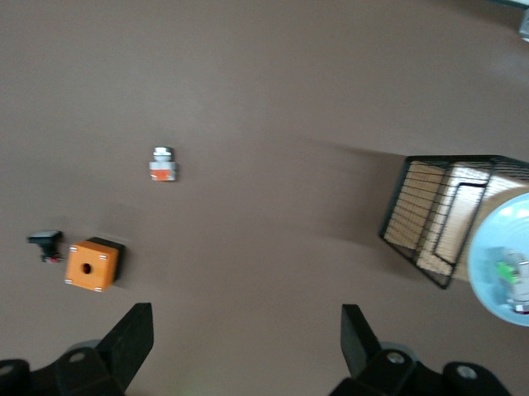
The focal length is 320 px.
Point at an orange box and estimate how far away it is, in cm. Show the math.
Position in the image: (94, 260)
Opposite edges: (70, 257), (117, 269)
Apparent size = sqrt((117 - 70)^2 + (269 - 257)^2) = 49 px
Actual size: about 8.5 cm
Distance from the camera = focal length * actual size / apparent size = 320 * 8.5 / 49 = 55.5 cm
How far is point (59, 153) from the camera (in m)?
0.622
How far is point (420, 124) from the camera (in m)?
0.568
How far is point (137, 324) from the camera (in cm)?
13.4
